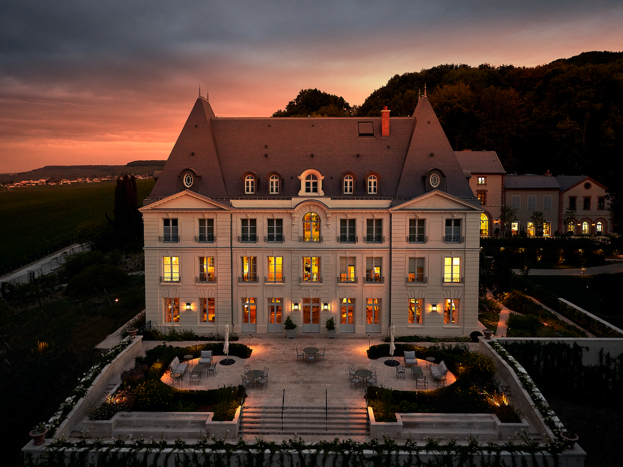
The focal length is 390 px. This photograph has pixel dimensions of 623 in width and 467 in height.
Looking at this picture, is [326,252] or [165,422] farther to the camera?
[326,252]

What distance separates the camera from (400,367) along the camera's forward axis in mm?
25383

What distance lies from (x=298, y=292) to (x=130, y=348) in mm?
12362

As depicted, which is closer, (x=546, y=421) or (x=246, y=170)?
(x=546, y=421)

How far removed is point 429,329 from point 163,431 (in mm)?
20006

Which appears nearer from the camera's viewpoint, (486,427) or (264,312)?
(486,427)

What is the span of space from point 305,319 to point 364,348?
215 inches

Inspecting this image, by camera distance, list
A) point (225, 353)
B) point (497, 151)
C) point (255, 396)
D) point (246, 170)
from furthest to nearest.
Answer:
1. point (497, 151)
2. point (246, 170)
3. point (225, 353)
4. point (255, 396)

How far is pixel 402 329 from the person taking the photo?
3049 cm

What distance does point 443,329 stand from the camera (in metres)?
30.3

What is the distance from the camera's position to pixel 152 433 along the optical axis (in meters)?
19.5

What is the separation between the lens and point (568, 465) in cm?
1718

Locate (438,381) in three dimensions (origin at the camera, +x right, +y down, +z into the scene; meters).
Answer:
(7.64, 8.89, 23.22)

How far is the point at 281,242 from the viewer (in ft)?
102

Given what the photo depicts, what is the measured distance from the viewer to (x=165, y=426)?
65.3 ft

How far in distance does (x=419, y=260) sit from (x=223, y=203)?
643 inches

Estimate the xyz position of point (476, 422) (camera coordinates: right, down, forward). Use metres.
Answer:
(8.38, 9.60, 19.61)

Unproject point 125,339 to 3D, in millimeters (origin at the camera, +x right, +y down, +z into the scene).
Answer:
(-12914, 7382, 27504)

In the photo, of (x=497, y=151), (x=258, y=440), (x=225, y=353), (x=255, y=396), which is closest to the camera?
(x=258, y=440)

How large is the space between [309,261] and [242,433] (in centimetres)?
1417

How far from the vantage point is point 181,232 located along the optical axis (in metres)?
31.3

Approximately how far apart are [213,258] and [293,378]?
12.1 metres

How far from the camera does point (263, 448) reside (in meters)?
17.7
